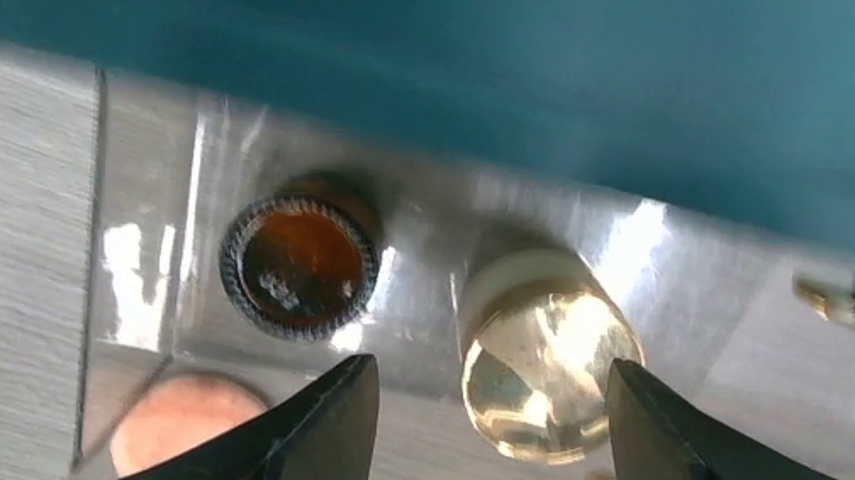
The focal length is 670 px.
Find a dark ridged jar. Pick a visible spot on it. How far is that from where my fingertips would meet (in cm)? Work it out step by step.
Where the fingertips would meet: at (488, 373), depth ≈ 14.9 cm
Dark ridged jar: at (299, 263), depth ≈ 19.1 cm
Ahead = object depth − fingertip depth = 19.1 − 14.9 = 4.2 cm
Right of the fingertips ≈ -5.5 cm
Down from the fingertips ≈ -2.6 cm
Total distance = √(ahead² + right² + down²) = √(4.2² + (-5.5)² + (-2.6)²) = 7.4 cm
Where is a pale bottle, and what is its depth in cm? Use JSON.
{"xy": [540, 353], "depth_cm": 18.0}
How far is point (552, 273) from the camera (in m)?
0.20
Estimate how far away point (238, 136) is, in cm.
21.5
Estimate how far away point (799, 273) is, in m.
0.25
